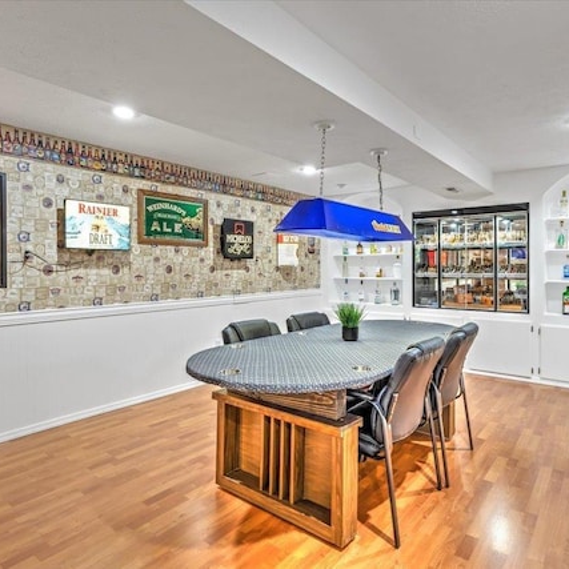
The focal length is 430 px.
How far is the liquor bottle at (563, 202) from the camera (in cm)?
483.6
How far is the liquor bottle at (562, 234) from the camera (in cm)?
489.8
